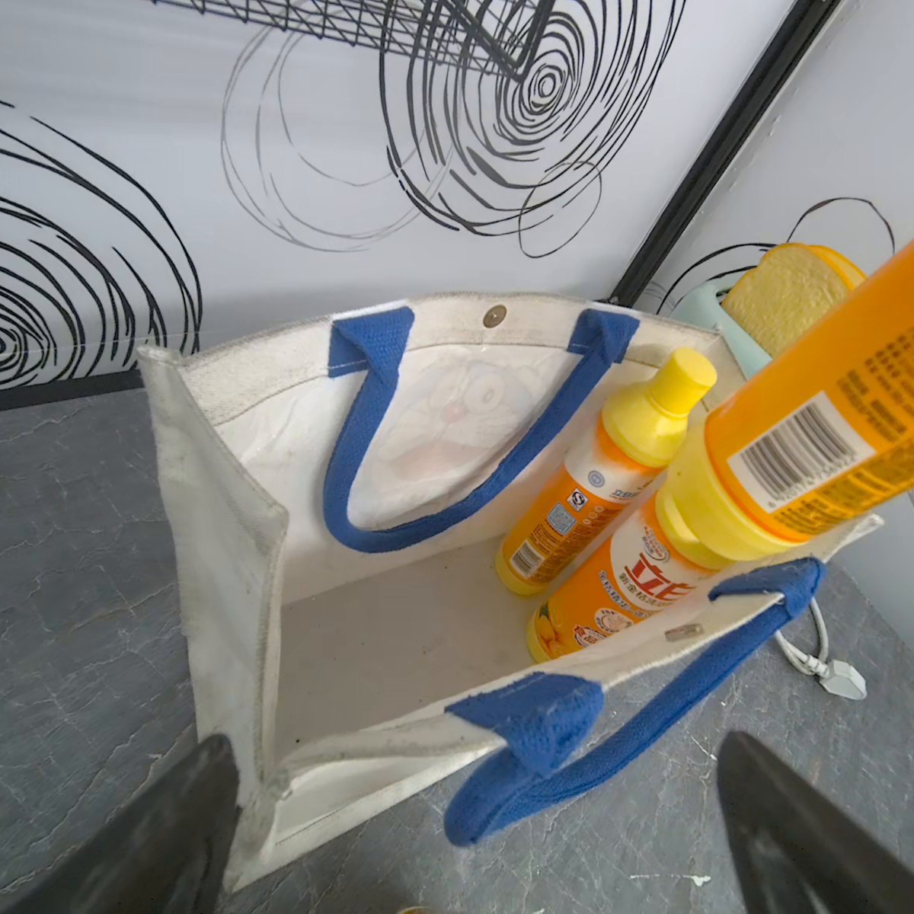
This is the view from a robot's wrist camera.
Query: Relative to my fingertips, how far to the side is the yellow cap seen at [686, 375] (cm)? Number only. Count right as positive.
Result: 11.3
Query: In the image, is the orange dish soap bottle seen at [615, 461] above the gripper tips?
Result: yes
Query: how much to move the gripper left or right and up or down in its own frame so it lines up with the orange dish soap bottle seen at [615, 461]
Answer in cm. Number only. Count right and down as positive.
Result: [8.5, 5.2]
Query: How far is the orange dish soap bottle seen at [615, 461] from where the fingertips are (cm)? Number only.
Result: 23.7
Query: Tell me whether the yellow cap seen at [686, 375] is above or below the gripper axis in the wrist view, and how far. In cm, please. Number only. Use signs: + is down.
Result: -0.4
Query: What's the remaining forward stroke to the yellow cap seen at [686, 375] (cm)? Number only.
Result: 20.0
